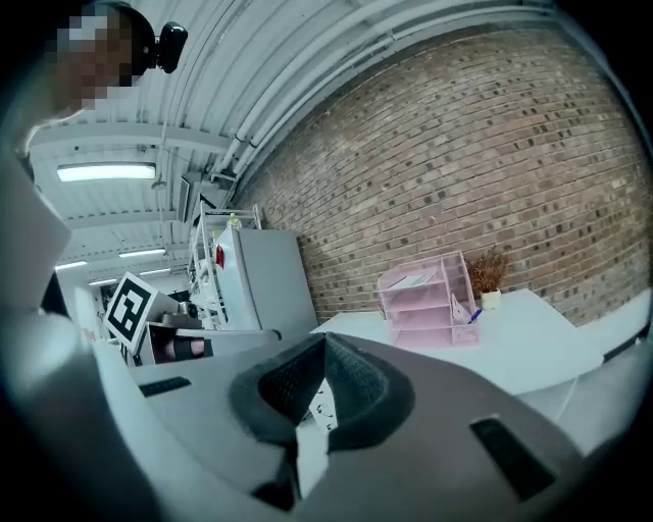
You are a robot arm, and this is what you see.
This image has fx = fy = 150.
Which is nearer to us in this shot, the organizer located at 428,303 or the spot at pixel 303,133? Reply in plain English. The organizer located at 428,303.
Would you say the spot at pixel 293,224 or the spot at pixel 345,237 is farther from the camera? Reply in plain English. Farther: the spot at pixel 293,224
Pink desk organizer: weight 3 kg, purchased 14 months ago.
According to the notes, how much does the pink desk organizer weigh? The pink desk organizer weighs 3 kg.
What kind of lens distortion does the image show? Strong fisheye distortion with dark corners
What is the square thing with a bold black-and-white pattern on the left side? It is a printed marker, like the fiducial tags used for tracking.
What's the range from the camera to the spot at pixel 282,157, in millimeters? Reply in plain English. Estimated at 1338 mm.
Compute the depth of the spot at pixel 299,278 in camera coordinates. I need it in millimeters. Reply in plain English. The spot at pixel 299,278 sits about 1173 mm away.
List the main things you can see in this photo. Gripper, person, desk organizer, dried plant, white table, brick wall, ceiling lights, black-and-white marker
